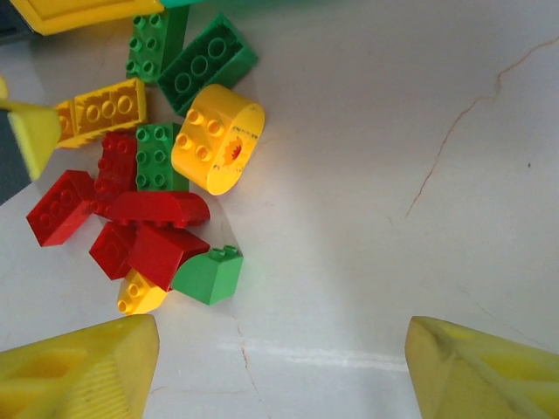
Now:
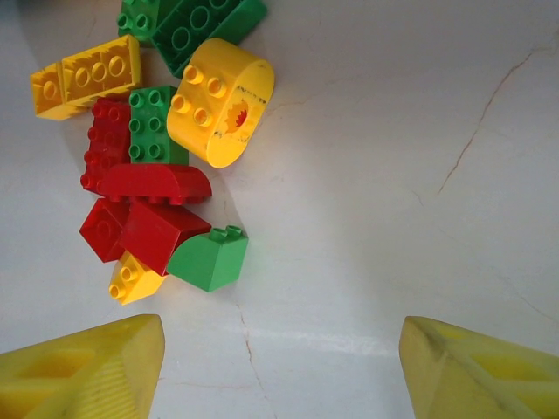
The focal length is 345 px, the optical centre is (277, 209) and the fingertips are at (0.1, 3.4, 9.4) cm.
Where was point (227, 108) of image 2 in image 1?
[225, 145]
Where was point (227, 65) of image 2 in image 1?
[224, 109]
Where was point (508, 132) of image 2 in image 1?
[462, 164]
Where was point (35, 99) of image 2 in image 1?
[47, 132]
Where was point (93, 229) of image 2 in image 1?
[102, 249]
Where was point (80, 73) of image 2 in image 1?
[91, 110]
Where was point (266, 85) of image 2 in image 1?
[258, 123]
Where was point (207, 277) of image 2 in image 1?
[207, 291]
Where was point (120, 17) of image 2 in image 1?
[128, 63]
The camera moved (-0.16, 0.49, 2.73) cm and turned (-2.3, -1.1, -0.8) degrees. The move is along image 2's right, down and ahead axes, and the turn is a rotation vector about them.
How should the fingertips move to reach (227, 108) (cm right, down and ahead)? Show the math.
Match in image 1: (225, 145)
Lens distortion: small
Corrected for the turn = (225, 145) rotated by (2.3, 1.1, 0.8) degrees = (232, 130)
Shift in y = 130 - 108 = 22 px
Pixels from centre = 130 - 209 = -79 px
Depth = (focal length * move down - pixels from centre * move ahead) / shift = (345 * 0.49 - (-79) * 2.73) / 22 = (169.05 - (-215.67)) / 22 = 384.72 / 22 = 17.5 cm
Right of the camera = (x - centre x) * depth / focal length = (227 - 277) * 17.5 / 345 = -2.5 cm
Down from the camera = (y - centre y) * depth / focal length = (108 - 209) * 17.5 / 345 = -5.1 cm
Offset = (right, down, depth) - fingertips = (-2.5, -5.1, 17.5) - (0.1, 3.4, 9.4) = (-2.6, -8.5, 8.1) cm
Would the fingertips close on that exact spot? no
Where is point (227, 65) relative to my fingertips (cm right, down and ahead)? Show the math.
Match in image 1: (224, 109)
Lens distortion: small
Corrected for the turn = (224, 109) rotated by (2.3, 1.1, 0.8) degrees = (232, 93)
Shift in y = 93 - 65 = 28 px
Pixels from centre = 93 - 209 = -116 px
Depth = (focal length * move down - pixels from centre * move ahead) / shift = (345 * 0.49 - (-116) * 2.73) / 28 = (169.05 - (-316.68)) / 28 = 485.73 / 28 = 17.3 cm
Right of the camera = (x - centre x) * depth / focal length = (227 - 277) * 17.3 / 345 = -2.5 cm
Down from the camera = (y - centre y) * depth / focal length = (65 - 209) * 17.3 / 345 = -7.2 cm
Offset = (right, down, depth) - fingertips = (-2.5, -7.2, 17.3) - (0.1, 3.4, 9.4) = (-2.6, -10.6, 7.9) cm
Would the fingertips close on that exact spot? no
